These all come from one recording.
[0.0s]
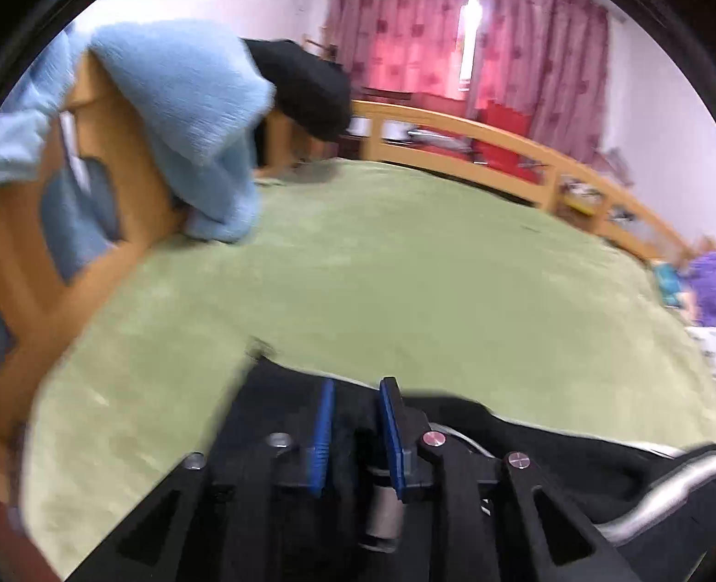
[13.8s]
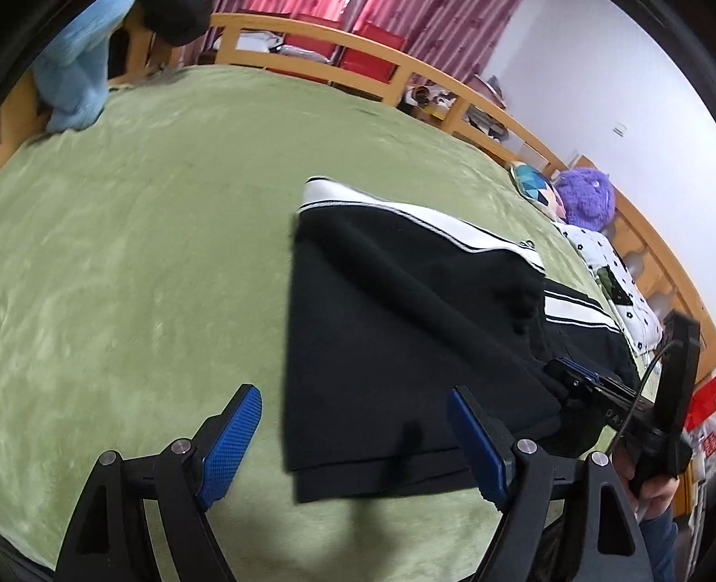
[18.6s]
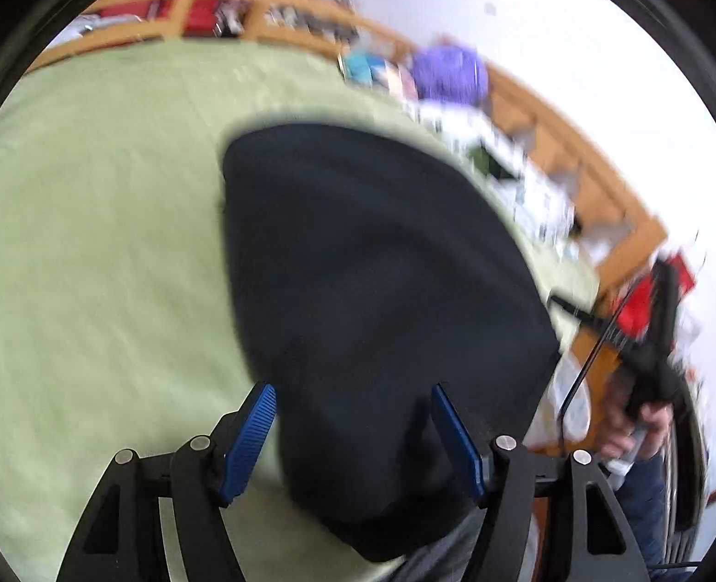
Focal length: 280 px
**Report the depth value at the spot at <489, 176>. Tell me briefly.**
Close to 69.1 cm.

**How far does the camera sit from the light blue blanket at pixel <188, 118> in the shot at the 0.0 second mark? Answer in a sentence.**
It's 26.6 cm away.

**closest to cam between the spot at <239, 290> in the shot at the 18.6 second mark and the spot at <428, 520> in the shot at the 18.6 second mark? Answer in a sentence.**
The spot at <428, 520> in the shot at the 18.6 second mark is closer.

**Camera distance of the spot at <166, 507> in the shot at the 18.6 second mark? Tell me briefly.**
Roughly 8.9 cm.

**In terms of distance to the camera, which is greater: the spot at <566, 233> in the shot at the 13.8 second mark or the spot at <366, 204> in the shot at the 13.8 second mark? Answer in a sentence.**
The spot at <566, 233> in the shot at the 13.8 second mark is the more distant one.

